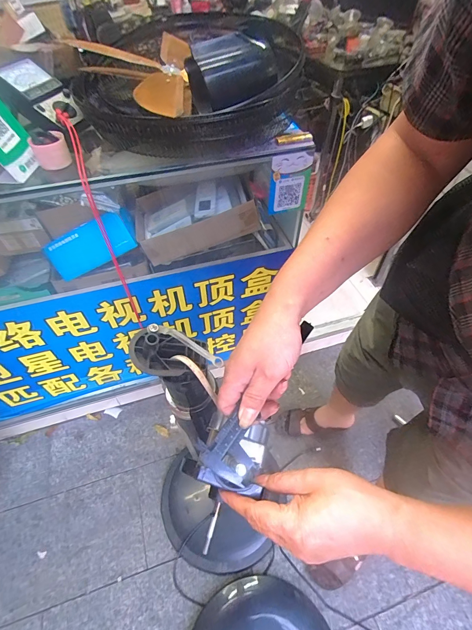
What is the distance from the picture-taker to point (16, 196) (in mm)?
622

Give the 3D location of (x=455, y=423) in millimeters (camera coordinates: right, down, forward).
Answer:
(336, 166, 485)

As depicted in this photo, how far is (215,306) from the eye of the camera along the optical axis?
104.1 cm

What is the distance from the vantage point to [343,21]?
184.9 centimetres

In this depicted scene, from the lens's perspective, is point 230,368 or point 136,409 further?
point 136,409

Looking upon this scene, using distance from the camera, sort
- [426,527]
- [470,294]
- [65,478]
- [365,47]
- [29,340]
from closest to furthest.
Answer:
[426,527] < [470,294] < [29,340] < [65,478] < [365,47]

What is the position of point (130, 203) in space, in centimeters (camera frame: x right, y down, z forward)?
(-29.6, -31.2, 88.5)

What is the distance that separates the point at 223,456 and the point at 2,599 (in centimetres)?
121.1

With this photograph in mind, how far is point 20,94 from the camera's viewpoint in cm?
66.4

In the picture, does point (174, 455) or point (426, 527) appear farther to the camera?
point (174, 455)

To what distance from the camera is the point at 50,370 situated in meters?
1.06

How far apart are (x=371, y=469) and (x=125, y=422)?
0.99 m

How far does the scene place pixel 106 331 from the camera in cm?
98.6

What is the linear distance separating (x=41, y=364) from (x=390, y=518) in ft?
3.50

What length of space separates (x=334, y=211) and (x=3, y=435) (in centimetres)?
154.7

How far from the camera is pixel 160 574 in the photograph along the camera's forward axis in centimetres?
99.7

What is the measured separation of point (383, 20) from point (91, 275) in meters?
2.06

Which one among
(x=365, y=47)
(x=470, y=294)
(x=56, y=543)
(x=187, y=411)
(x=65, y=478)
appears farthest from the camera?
(x=365, y=47)

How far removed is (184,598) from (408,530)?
1.00 metres

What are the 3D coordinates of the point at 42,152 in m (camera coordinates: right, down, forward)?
(-0.387, -0.326, 0.633)

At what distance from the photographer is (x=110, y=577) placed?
1001 mm

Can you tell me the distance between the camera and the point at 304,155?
723 mm

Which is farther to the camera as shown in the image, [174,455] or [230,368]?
[174,455]
